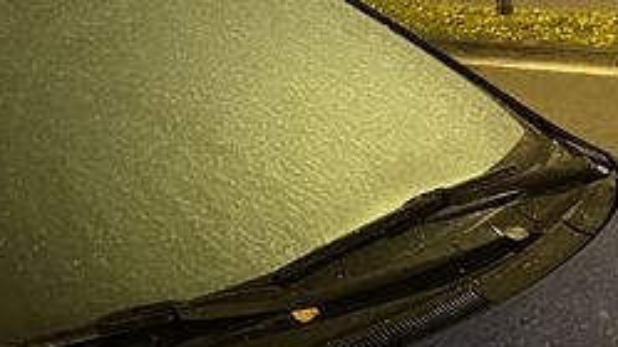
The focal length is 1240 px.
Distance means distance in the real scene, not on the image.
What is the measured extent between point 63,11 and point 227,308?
0.75 metres

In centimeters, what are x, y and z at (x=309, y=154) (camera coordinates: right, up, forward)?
(0, 3, 221)

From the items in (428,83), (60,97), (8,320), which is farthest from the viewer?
(428,83)

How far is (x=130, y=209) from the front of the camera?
1.90 meters

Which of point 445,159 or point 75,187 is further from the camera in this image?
point 445,159

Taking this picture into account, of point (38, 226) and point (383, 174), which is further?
point (383, 174)

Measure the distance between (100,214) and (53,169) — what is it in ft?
0.39

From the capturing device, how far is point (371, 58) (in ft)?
8.60

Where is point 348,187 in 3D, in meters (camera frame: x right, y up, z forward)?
(0.07, -0.02, 2.16)

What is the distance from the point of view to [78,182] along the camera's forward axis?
191cm

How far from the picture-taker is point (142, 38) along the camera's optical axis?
2.27 metres

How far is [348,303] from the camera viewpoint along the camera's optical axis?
1.81m

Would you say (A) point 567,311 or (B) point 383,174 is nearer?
(A) point 567,311

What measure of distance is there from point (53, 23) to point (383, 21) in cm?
90

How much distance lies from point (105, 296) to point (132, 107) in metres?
0.48

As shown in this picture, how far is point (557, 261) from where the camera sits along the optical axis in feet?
6.74

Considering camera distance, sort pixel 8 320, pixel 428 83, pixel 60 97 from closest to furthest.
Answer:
pixel 8 320
pixel 60 97
pixel 428 83

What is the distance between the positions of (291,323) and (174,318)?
0.17 metres

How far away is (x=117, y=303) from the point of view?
172cm

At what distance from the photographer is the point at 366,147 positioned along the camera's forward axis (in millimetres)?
2290

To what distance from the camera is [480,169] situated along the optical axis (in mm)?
2358

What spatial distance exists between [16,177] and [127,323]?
1.15ft

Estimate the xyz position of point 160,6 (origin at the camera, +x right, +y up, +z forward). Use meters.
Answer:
(-0.28, 0.32, 2.37)
